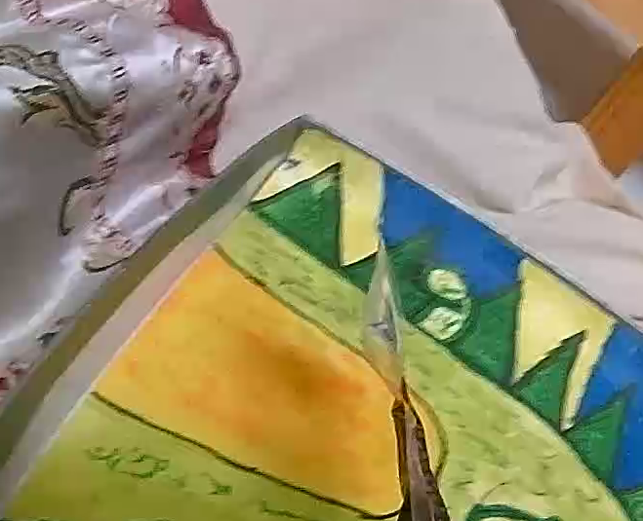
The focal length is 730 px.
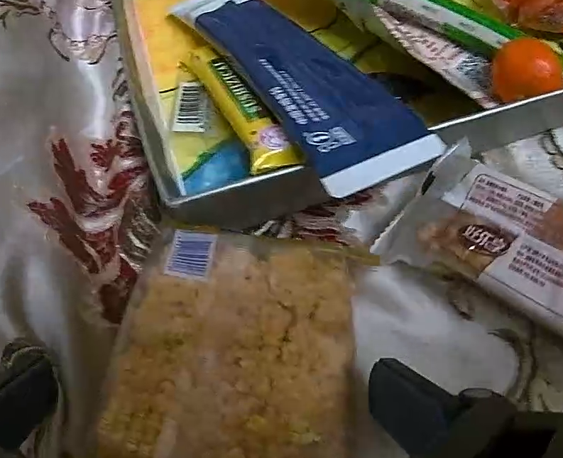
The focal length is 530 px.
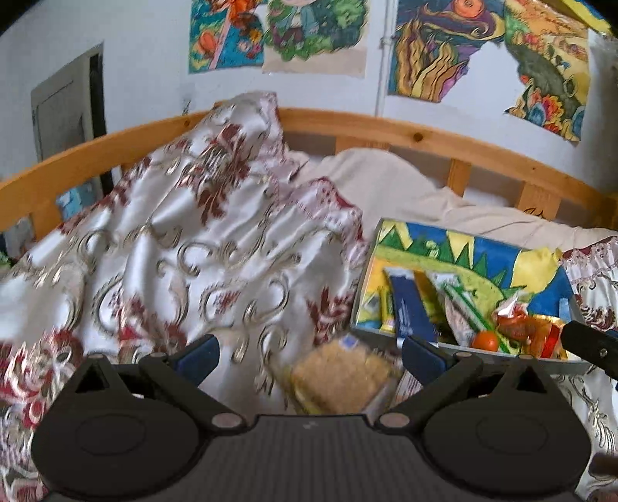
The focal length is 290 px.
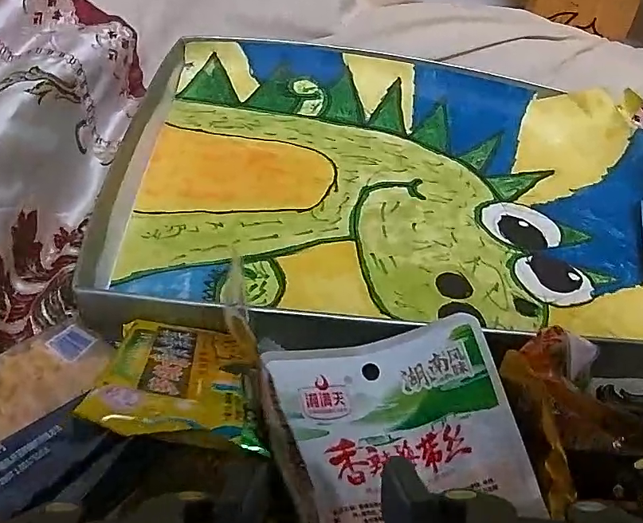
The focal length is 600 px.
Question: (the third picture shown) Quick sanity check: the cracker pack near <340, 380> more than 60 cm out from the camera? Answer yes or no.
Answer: no

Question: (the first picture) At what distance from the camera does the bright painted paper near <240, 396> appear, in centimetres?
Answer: Looks like 23.6 cm.

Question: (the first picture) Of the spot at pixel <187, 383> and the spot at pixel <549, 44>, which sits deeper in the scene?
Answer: The spot at pixel <549, 44> is more distant.

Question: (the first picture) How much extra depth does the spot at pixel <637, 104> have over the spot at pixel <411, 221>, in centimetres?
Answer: Something like 11.3 cm.

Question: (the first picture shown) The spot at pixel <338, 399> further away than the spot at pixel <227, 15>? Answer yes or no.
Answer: no

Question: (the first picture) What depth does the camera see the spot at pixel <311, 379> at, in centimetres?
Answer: Roughly 25.5 cm from the viewpoint.

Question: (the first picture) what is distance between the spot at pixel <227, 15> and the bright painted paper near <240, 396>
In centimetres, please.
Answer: The distance is about 18.7 cm.

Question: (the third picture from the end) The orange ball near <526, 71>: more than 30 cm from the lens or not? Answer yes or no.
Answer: no

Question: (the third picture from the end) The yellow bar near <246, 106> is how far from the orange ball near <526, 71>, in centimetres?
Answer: Approximately 12.2 cm.

